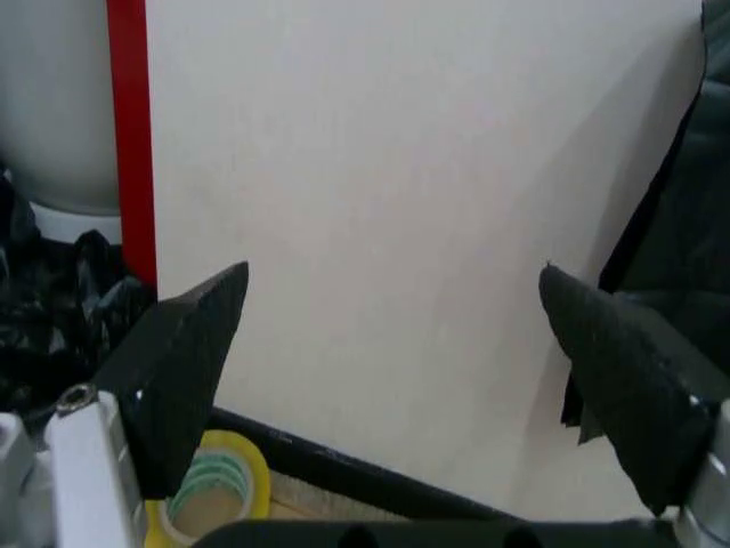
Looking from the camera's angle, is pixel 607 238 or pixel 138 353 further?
pixel 607 238

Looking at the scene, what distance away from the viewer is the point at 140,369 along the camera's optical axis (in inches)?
3.16

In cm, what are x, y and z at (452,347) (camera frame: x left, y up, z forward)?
(-10.4, -6.0, 42.9)

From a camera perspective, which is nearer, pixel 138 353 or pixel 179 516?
pixel 138 353

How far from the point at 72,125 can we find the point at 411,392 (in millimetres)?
701

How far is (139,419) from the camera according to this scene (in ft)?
0.249

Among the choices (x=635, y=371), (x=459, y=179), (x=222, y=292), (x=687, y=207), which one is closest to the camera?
(x=635, y=371)

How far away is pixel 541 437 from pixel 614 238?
0.638 feet

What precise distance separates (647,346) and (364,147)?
0.324 metres

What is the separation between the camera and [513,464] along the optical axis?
46.1 cm

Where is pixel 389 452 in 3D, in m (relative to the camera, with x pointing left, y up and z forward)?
(-0.036, -0.174, 0.494)

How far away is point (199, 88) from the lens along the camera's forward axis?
396mm

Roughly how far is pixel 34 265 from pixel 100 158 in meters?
0.189

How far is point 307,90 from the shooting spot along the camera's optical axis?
0.374 meters

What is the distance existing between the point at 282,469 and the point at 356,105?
0.386 metres

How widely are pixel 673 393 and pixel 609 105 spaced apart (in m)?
0.328

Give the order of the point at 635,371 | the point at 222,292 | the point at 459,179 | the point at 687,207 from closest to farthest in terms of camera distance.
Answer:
the point at 635,371 → the point at 222,292 → the point at 687,207 → the point at 459,179

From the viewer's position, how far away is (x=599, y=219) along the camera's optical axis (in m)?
0.358

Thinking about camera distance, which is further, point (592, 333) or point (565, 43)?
point (565, 43)

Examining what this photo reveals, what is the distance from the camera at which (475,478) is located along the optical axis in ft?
1.572

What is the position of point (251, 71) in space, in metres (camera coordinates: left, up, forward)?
(0.114, 0.160, 0.380)

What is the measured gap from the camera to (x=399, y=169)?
1.246ft

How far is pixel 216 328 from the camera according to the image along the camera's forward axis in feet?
0.351
